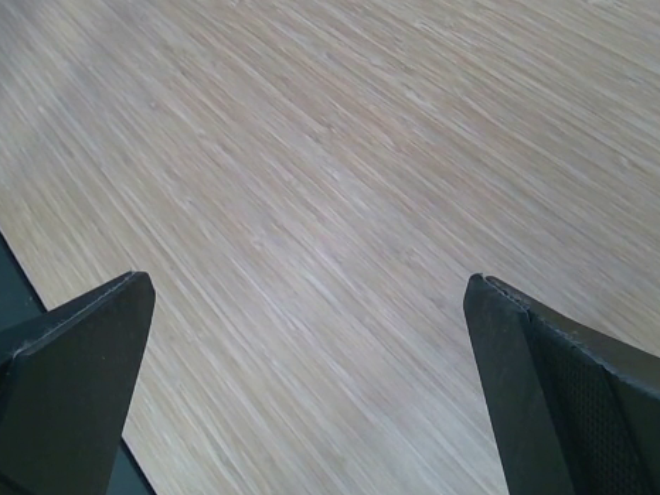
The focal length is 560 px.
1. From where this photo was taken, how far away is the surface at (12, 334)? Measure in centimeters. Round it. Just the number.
10
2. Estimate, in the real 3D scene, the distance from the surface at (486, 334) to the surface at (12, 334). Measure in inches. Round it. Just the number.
4
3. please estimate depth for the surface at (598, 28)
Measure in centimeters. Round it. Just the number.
31
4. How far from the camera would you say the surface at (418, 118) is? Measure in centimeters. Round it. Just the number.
35
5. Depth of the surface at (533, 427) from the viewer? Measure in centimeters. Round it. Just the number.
11
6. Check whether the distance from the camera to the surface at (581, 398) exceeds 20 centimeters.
nope
